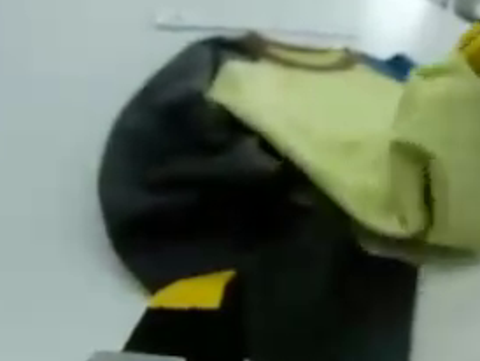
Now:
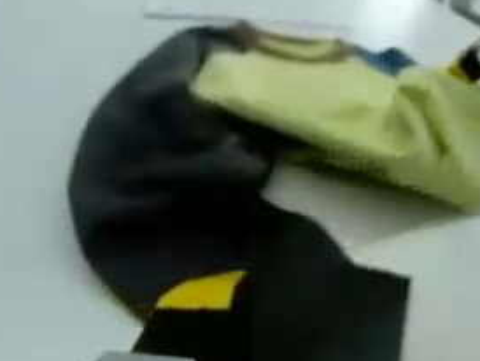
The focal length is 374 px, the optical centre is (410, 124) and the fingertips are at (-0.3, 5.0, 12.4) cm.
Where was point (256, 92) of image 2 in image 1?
[269, 98]
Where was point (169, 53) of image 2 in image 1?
[184, 63]
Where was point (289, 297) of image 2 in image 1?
[304, 285]
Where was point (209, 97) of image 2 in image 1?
[224, 103]
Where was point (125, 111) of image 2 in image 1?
[146, 118]
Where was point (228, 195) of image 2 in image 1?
[247, 194]
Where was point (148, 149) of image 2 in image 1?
[170, 152]
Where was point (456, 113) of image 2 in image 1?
[467, 109]
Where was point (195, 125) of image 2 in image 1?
[213, 130]
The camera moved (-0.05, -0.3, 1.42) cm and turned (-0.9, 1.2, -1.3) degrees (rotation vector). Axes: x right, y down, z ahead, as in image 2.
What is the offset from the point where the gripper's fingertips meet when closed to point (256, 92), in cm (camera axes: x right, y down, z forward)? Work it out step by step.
In image 1: (269, 98)
Lens distortion: too large to triangulate
Depth ~ 25.8 cm
Right of the camera ~ -11.3 cm
Down from the camera ~ -2.4 cm
Offset = (right, down, depth) - fingertips = (-11.3, -2.4, 25.8) - (-0.3, 5.0, 12.4) = (-11.0, -7.4, 13.4) cm
Would closing now pinch that exact spot? no
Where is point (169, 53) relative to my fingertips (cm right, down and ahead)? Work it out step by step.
In image 1: (184, 63)
Lens distortion: too large to triangulate
Depth ~ 24.2 cm
Right of the camera ~ -18.7 cm
Down from the camera ~ -5.5 cm
Offset = (right, down, depth) - fingertips = (-18.7, -5.5, 24.2) - (-0.3, 5.0, 12.4) = (-18.4, -10.5, 11.8) cm
Would closing now pinch that exact spot? no
